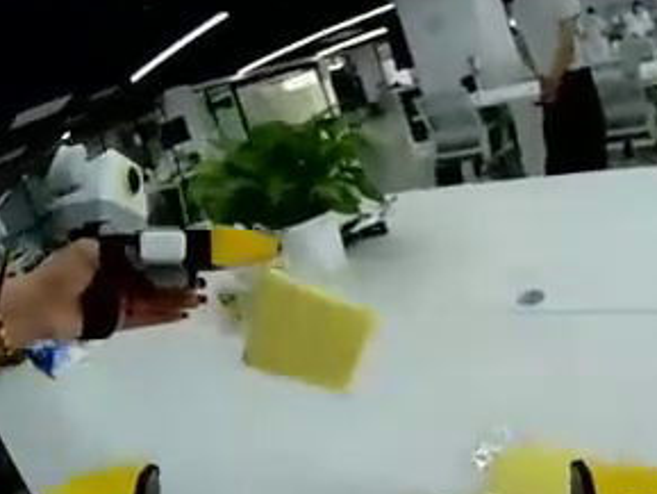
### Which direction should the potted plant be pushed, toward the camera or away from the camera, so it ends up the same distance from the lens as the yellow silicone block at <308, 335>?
toward the camera

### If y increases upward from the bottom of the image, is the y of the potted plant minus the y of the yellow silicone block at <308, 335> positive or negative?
positive

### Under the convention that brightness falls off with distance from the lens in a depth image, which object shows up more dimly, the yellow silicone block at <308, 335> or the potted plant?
the potted plant

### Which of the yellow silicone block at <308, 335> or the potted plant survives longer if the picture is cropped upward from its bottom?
the potted plant

